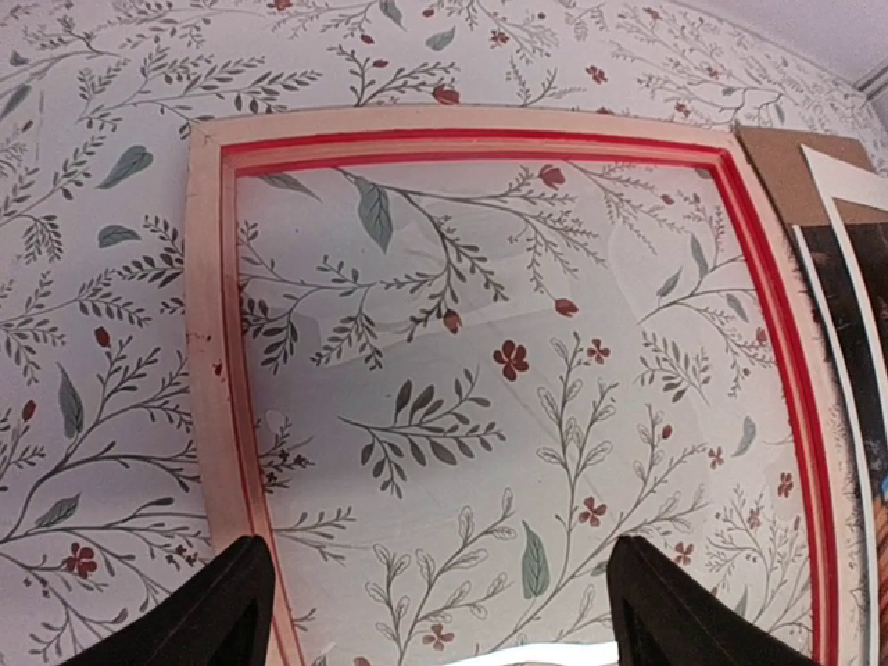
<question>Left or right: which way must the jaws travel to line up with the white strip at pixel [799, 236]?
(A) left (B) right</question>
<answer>B</answer>
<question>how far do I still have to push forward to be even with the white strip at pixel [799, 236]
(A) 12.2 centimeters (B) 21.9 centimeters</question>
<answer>B</answer>
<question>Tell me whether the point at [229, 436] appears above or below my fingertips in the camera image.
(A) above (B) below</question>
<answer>A</answer>
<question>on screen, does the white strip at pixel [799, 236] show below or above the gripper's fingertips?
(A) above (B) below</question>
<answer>A</answer>
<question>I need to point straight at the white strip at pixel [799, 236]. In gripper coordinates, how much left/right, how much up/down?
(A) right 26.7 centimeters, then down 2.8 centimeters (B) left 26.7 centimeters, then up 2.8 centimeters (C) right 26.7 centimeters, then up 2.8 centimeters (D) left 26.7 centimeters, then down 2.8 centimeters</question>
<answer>C</answer>
